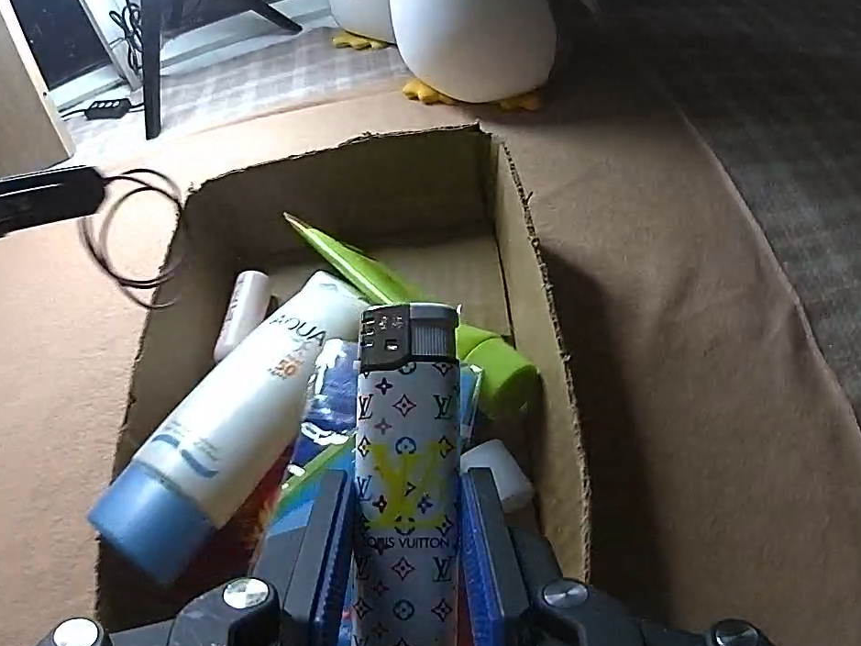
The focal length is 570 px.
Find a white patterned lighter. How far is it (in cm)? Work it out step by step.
Location: (403, 617)
Endpoints: (355, 482), (458, 484)
Apparent span = sqrt((458 - 355)^2 + (484 - 482)^2) = 103 px
True span: about 2.0 cm
Depth = focal length * true span / apparent span = 570 * 2.0 / 103 = 11.1 cm
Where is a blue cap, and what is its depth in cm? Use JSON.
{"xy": [149, 521], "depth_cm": 16.6}
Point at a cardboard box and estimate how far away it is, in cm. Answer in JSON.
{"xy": [435, 202], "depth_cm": 29.8}
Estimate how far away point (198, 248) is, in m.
0.283
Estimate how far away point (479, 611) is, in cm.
8.1
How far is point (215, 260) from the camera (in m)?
0.297
